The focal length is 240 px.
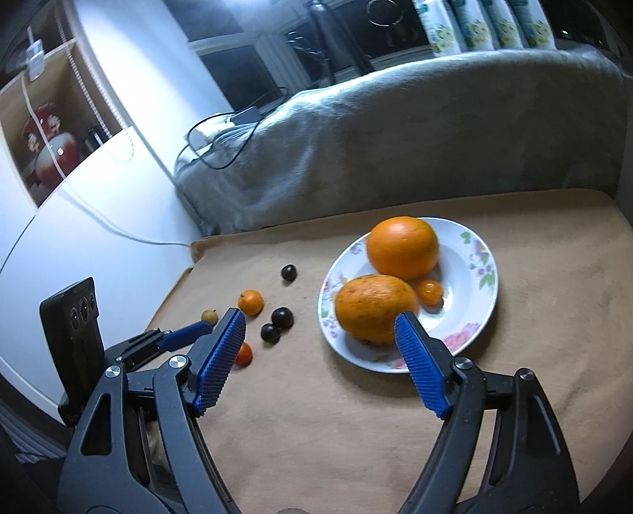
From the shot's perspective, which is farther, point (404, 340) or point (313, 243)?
point (313, 243)

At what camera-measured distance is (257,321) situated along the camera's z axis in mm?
318

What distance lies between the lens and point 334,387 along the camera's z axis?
0.202 m

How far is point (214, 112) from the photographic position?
592 mm

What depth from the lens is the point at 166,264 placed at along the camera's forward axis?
497 mm

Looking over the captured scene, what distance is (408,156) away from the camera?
0.858 feet

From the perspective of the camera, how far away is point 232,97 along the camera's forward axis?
682 mm

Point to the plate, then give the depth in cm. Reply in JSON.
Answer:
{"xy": [471, 277], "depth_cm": 19.5}

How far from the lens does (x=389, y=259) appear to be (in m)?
0.222

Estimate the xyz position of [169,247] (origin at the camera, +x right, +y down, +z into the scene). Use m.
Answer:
(-0.356, -0.005, 0.504)

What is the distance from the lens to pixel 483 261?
18.8 centimetres

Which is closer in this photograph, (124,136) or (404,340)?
(404,340)

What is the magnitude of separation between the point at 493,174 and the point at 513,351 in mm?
204

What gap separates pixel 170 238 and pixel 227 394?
0.413 m

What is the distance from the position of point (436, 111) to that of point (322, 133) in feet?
0.457

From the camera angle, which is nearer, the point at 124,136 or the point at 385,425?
the point at 385,425

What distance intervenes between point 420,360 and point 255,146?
1.157 feet

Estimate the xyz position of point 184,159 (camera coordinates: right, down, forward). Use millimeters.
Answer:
(-330, -223, 506)
